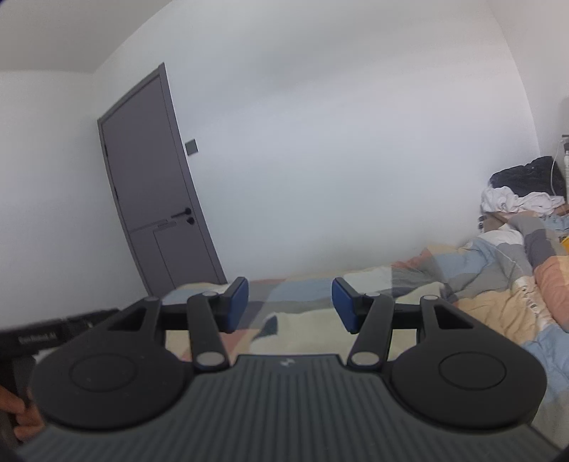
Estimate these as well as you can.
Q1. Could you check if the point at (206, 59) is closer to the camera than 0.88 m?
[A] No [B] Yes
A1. A

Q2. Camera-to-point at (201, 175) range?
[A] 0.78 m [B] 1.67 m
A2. B

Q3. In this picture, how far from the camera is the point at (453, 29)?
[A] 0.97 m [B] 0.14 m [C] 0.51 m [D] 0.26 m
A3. A

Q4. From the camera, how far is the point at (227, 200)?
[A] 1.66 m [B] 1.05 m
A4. A

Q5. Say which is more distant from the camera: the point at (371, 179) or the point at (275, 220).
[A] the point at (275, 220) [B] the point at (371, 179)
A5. A

